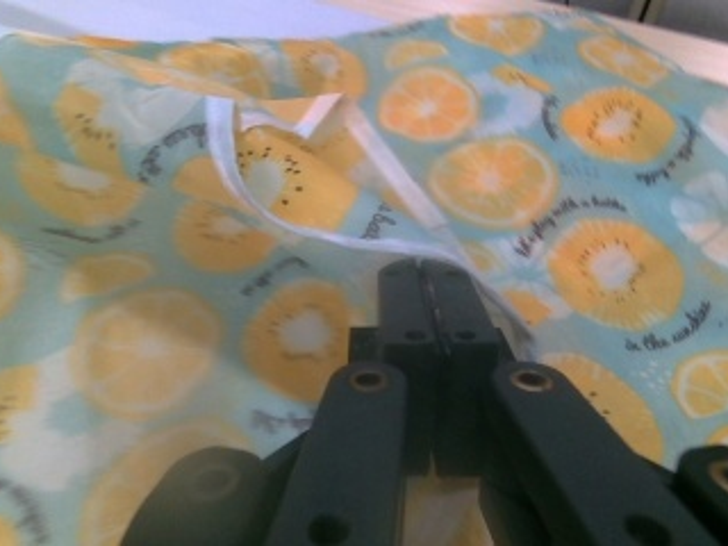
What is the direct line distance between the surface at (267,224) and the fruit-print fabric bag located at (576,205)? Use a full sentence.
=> Going straight from the surface at (267,224) to the fruit-print fabric bag located at (576,205) covers 0.128 metres.
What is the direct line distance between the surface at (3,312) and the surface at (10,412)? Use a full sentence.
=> Going straight from the surface at (3,312) to the surface at (10,412) covers 0.035 metres.
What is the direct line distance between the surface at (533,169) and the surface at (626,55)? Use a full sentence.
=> Going straight from the surface at (533,169) to the surface at (626,55) covers 0.110 metres.
